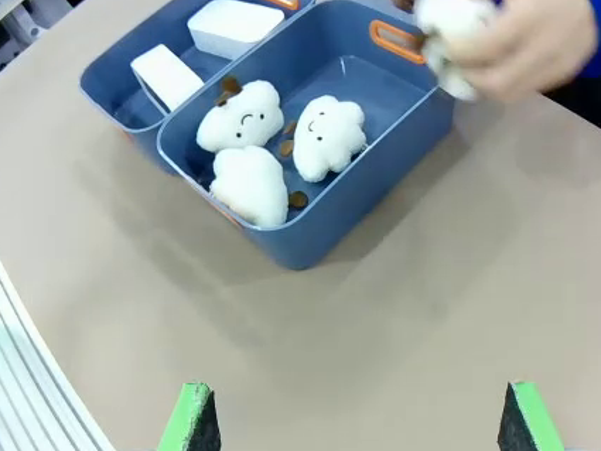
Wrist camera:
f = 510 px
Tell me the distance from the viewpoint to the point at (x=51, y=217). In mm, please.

Approximately 624 mm

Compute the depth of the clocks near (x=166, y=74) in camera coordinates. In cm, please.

Approximately 57.1 cm

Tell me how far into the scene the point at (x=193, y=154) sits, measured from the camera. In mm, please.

Approximately 556 mm

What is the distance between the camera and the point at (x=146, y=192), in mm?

Approximately 598 mm

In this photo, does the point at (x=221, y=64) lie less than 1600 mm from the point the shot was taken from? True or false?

True

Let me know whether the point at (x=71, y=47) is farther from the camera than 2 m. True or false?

False

